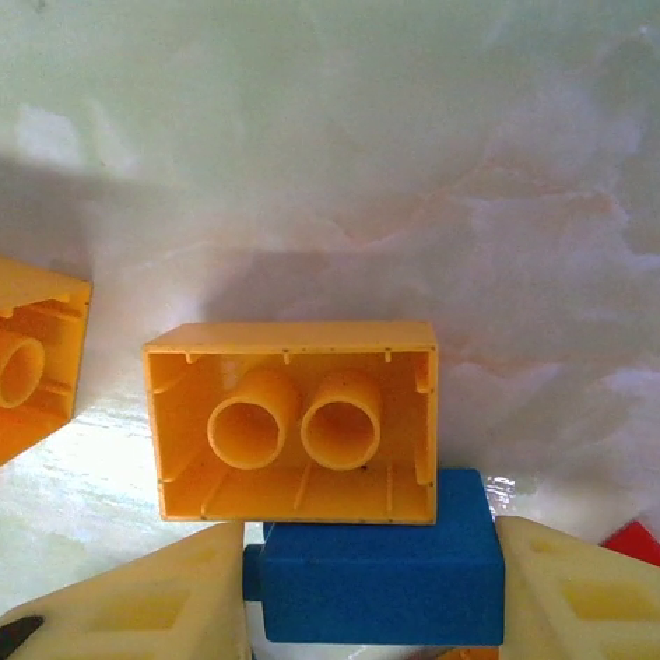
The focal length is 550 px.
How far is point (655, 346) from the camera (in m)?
0.106
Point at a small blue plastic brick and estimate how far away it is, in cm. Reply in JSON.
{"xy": [332, 583], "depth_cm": 8.4}
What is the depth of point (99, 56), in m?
0.100
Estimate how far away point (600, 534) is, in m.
0.116
